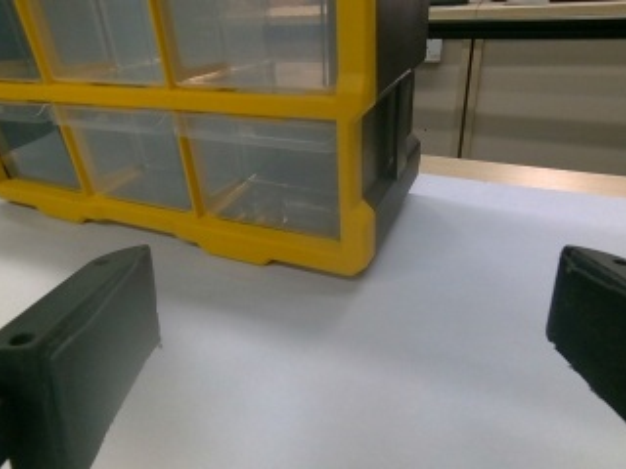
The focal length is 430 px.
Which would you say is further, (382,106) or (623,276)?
(382,106)

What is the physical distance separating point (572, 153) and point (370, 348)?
1507 millimetres

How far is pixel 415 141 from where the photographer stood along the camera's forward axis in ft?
1.192

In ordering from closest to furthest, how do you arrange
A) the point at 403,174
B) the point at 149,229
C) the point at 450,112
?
the point at 403,174 → the point at 149,229 → the point at 450,112

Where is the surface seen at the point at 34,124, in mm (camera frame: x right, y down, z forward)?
(-239, -95, 362)

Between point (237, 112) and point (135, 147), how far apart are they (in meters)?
0.111

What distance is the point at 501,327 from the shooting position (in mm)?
239

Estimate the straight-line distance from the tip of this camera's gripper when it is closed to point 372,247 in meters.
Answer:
0.162

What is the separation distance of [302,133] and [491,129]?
1457mm

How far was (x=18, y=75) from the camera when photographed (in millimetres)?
336

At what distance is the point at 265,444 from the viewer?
0.612 feet

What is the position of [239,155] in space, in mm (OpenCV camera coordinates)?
(-49, -53, 286)

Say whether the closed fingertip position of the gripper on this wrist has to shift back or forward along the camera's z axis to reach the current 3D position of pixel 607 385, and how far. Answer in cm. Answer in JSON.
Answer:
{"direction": "back", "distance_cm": 3.5}

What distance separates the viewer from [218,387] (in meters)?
0.215

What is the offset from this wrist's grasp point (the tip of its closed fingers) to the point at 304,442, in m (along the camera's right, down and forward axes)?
(-0.012, 0.085, 0.074)

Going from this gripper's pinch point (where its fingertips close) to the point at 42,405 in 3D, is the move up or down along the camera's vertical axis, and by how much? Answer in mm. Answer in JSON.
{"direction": "down", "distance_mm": 18}

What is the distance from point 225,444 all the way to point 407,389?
8.9 centimetres

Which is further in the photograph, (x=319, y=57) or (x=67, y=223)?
(x=67, y=223)

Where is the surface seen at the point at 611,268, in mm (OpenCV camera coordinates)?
(55, 6, 78)

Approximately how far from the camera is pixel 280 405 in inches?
8.04

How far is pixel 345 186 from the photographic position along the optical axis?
0.249 metres

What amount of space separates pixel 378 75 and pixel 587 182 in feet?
1.088

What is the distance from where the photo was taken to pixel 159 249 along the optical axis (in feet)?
1.104

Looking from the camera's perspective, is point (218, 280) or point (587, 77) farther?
point (587, 77)

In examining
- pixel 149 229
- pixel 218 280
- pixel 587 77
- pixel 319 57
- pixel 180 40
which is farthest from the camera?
pixel 587 77

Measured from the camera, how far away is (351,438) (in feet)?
0.612

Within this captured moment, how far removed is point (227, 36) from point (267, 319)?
16.8 cm
